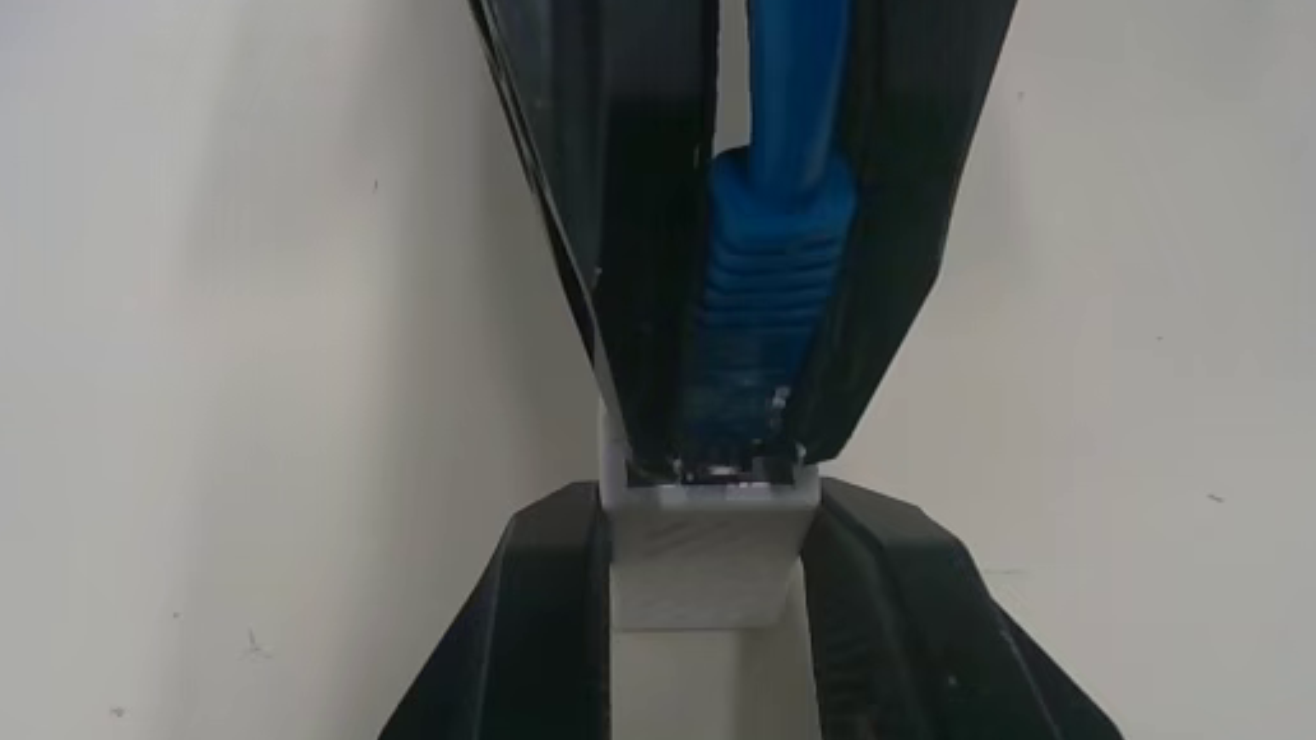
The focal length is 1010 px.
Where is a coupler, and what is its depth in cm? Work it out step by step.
Location: (700, 552)
Opposite edges: (610, 523), (809, 523)
Apparent span = 809 - 610 = 199 px
Actual span ≈ 1.8 cm
Depth = focal length * actual span / apparent span = 1010 * 1.8 / 199 = 9.1 cm
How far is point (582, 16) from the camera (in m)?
0.06
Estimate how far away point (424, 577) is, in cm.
11.5
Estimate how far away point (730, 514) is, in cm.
8.9
